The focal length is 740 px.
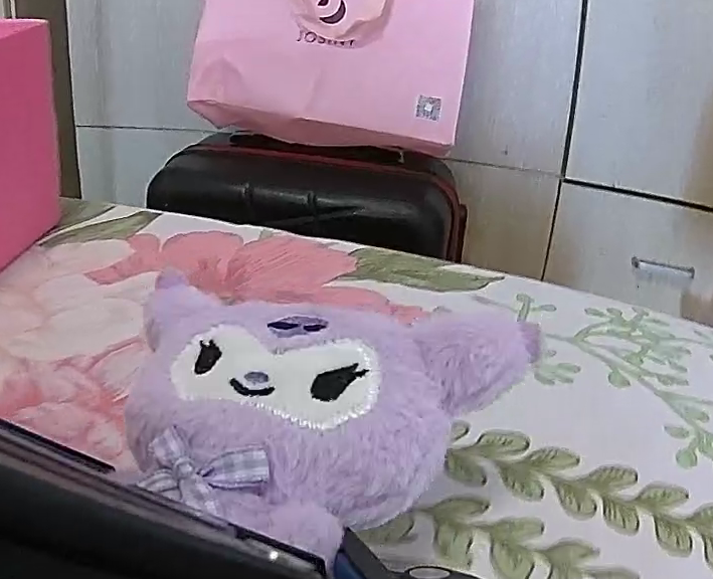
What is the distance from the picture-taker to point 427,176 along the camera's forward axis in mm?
869

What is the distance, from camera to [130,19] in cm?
96.1

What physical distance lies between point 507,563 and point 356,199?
25.16 inches

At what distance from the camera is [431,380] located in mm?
153

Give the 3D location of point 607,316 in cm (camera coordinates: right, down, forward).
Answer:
(12.2, 1.0, 34.7)

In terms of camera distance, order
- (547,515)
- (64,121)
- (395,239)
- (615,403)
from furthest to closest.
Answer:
(64,121) > (395,239) > (615,403) > (547,515)

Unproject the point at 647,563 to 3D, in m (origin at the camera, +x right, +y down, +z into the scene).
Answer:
(0.093, 0.080, 0.208)

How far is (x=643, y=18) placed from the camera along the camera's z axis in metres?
0.880

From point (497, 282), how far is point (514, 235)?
27.48 inches

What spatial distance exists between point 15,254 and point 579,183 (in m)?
0.822

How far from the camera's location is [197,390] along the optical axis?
14.1 cm

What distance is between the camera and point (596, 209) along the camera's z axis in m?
1.006

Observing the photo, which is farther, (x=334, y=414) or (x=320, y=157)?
(x=320, y=157)

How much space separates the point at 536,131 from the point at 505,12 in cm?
16.2

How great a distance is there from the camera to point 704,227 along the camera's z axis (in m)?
0.992

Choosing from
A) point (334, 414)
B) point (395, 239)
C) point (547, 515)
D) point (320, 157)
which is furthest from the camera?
point (320, 157)

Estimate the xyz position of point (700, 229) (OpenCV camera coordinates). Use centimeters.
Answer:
(49.7, -9.4, 99.4)

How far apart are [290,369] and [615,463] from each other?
6.01 inches

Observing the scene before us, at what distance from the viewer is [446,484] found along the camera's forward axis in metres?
0.229

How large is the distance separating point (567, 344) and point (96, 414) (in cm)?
19.7

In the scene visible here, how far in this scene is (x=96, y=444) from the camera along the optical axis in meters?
0.227

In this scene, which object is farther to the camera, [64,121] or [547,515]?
[64,121]

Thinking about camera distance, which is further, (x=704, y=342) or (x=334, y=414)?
(x=704, y=342)
